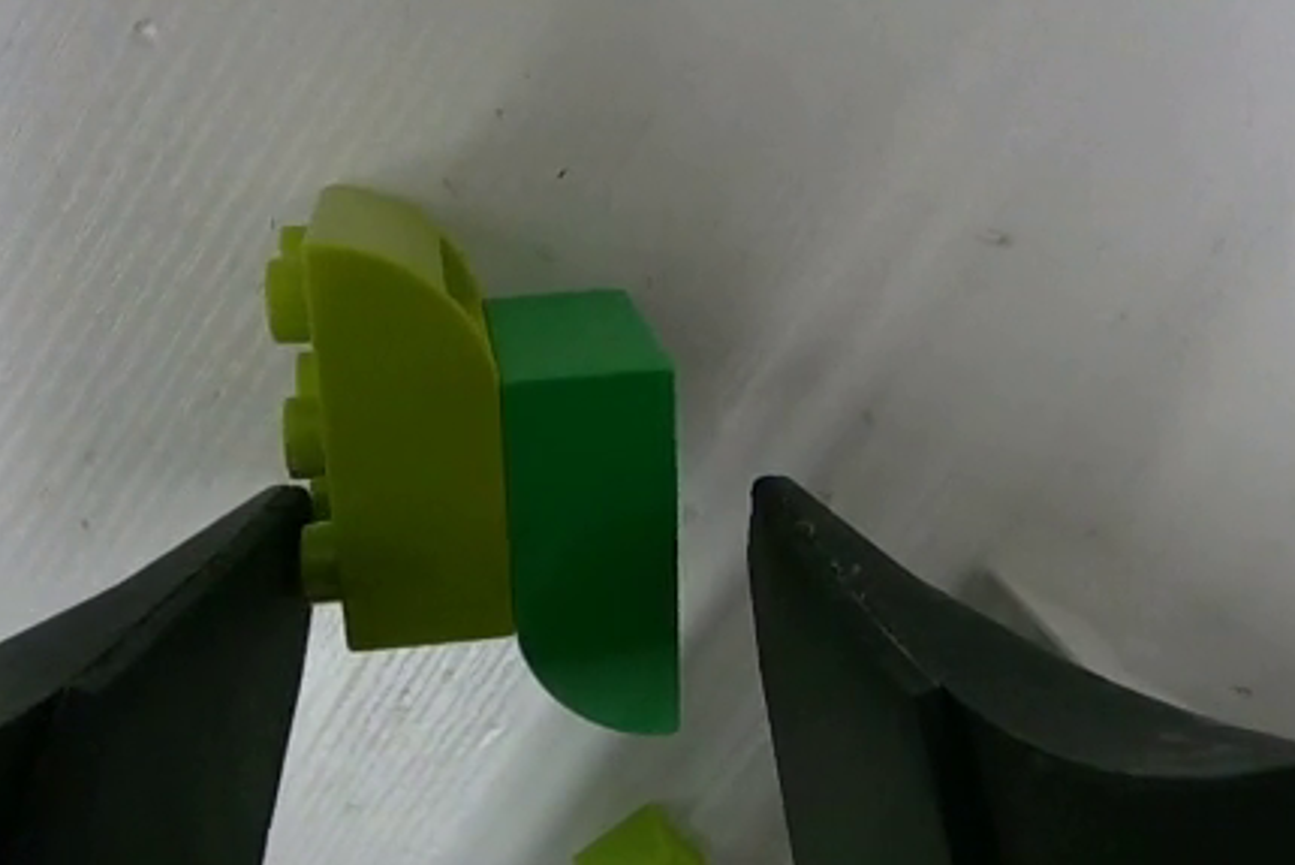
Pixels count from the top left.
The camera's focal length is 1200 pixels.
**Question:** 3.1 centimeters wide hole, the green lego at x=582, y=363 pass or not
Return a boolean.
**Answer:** True

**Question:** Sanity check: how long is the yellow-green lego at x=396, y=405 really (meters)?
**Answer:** It comes to about 0.053 meters.

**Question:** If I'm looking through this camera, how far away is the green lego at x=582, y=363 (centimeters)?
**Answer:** Depth: 12.7 centimeters.

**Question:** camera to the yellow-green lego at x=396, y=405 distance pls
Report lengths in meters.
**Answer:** About 0.121 meters from the camera.

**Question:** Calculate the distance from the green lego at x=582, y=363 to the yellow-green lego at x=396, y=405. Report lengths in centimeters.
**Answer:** Approximately 2.0 centimeters.

